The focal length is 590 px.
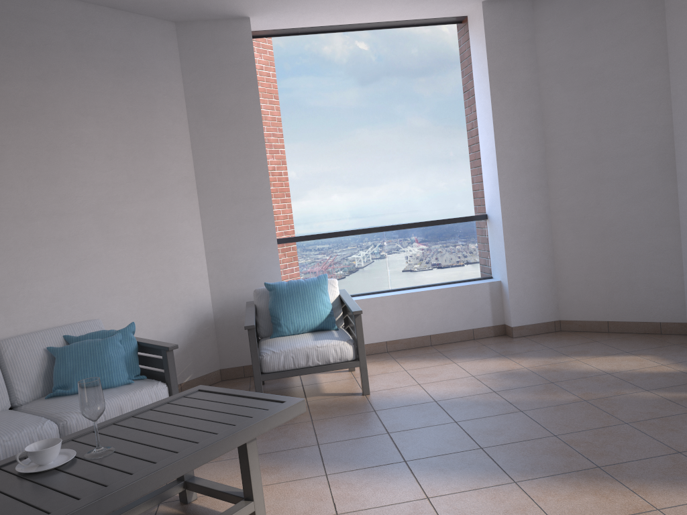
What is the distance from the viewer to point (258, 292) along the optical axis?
4.58 m

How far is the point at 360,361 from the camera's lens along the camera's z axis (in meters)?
4.08

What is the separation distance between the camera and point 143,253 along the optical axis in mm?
4372

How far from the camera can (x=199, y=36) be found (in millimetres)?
4721

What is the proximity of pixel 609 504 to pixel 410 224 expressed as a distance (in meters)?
3.31

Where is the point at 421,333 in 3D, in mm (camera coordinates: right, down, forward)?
(693, 676, 5279)

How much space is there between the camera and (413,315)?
5.26 meters

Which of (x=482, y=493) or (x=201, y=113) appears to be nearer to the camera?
(x=482, y=493)

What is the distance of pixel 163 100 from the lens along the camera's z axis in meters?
4.57

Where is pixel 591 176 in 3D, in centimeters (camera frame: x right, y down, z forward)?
(208, -68, 498)

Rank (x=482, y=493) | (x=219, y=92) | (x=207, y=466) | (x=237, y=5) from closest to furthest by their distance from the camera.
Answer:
(x=482, y=493) < (x=207, y=466) < (x=237, y=5) < (x=219, y=92)

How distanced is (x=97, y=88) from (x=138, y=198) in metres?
0.80

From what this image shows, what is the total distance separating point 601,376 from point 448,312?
62.9 inches

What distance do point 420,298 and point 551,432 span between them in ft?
7.35

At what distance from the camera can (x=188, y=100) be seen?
15.6 ft

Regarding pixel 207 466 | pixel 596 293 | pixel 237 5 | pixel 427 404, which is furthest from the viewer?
pixel 596 293

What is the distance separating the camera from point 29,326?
12.2 feet

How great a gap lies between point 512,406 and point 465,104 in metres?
3.16

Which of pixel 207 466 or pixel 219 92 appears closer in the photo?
pixel 207 466

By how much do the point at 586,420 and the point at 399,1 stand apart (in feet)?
11.3

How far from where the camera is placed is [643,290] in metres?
4.85

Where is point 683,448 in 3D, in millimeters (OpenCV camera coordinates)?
(1584, 891, 2768)
